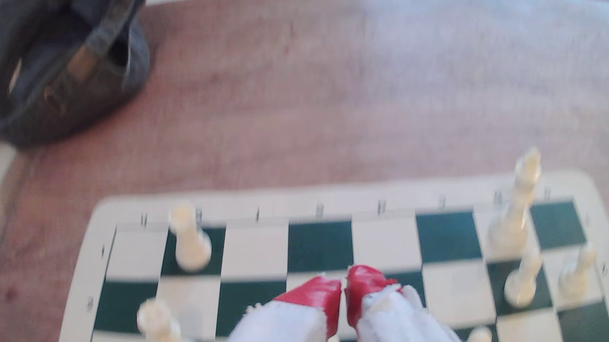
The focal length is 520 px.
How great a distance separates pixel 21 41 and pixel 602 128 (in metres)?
0.48

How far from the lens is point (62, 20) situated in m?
0.38

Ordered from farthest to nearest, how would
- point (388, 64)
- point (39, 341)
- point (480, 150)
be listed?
1. point (388, 64)
2. point (480, 150)
3. point (39, 341)

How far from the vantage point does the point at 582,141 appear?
314 mm

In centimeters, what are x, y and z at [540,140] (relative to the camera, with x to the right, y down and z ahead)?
(16.1, -2.1, 31.6)

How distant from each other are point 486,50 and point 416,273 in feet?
0.71

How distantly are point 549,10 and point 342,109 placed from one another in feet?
0.86

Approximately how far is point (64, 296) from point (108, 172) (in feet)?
0.31

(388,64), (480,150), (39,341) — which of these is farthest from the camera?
(388,64)

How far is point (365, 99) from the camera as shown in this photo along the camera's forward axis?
35.2 centimetres

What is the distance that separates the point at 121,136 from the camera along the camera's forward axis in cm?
34.6

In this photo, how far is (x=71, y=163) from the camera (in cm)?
33.3

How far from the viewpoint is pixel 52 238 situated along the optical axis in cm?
29.1

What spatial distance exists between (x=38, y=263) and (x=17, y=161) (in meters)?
0.10

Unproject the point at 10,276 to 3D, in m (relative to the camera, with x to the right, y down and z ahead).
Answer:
(-0.189, 0.067, 0.272)

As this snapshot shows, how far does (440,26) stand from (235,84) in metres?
0.18

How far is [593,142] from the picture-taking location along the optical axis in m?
0.31

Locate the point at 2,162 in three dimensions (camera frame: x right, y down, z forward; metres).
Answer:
(-0.235, -0.008, 0.333)

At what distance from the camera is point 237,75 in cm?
38.0

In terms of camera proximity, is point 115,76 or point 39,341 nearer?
point 39,341

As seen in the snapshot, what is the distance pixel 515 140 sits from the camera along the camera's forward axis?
31.6 centimetres

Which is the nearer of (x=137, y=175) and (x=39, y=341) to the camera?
(x=39, y=341)

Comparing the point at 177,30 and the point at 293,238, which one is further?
the point at 177,30
